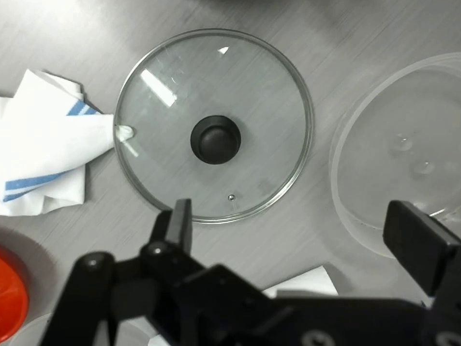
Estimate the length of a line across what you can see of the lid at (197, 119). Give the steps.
Real span ≈ 24.5 cm
Edges: (120, 92), (306, 157)
Span in pixels = √((306 − 120)² + (157 − 92)²) = 197 px
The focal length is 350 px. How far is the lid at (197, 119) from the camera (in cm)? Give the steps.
Distance = focal length × real span / span in pixels = 350 × 24.5 / 197 = 43.5 cm
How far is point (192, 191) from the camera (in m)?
0.471
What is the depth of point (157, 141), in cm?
44.5
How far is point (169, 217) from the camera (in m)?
0.144
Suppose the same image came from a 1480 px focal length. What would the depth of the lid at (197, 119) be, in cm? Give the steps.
Distance = focal length × real span / span in pixels = 1480 × 24.5 / 197 = 184.1 cm
